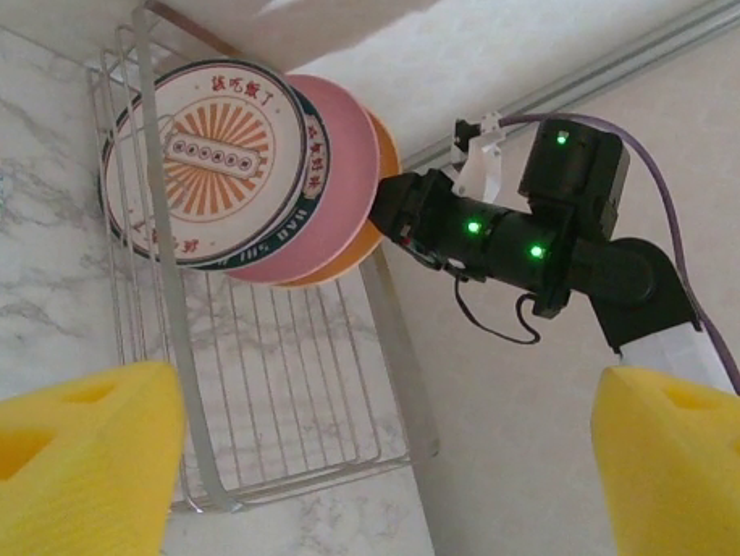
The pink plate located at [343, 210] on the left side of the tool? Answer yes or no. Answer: yes
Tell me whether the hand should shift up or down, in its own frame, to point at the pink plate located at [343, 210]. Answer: down
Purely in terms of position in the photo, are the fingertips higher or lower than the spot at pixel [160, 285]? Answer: lower
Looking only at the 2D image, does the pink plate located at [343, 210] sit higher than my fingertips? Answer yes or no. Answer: yes
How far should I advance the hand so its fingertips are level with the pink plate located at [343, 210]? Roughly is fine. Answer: 15in
